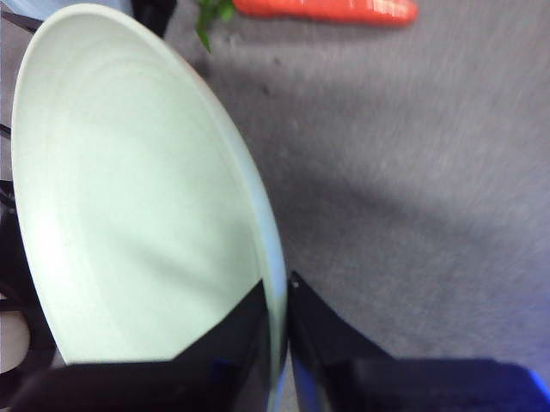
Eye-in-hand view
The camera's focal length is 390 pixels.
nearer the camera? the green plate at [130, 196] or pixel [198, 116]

That's pixel [198, 116].

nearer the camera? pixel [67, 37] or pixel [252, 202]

That's pixel [252, 202].

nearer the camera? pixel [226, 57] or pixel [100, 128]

That's pixel [100, 128].

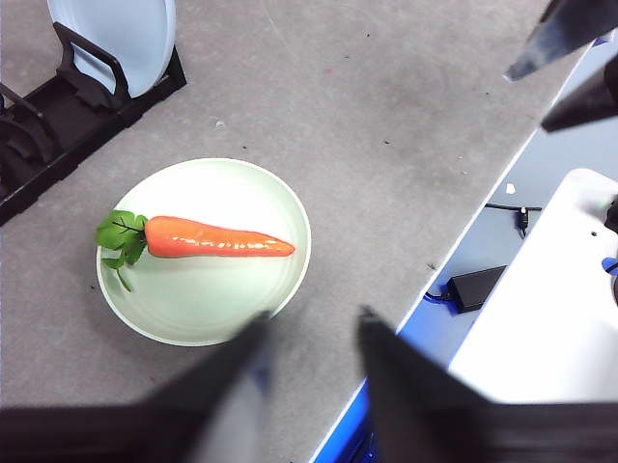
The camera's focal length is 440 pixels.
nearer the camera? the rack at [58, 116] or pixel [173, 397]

That's pixel [173, 397].

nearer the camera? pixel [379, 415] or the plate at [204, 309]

That's pixel [379, 415].

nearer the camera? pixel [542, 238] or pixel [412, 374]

That's pixel [412, 374].

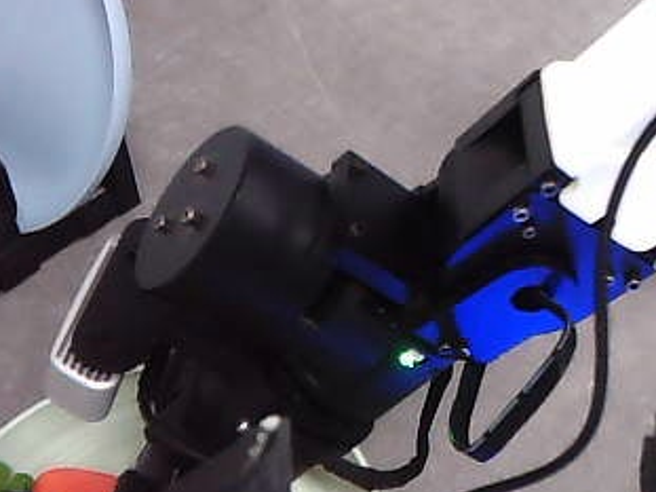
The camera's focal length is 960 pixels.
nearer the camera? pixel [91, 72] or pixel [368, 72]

That's pixel [91, 72].

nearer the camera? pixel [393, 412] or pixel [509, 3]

That's pixel [393, 412].

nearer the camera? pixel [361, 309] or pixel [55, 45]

That's pixel [361, 309].

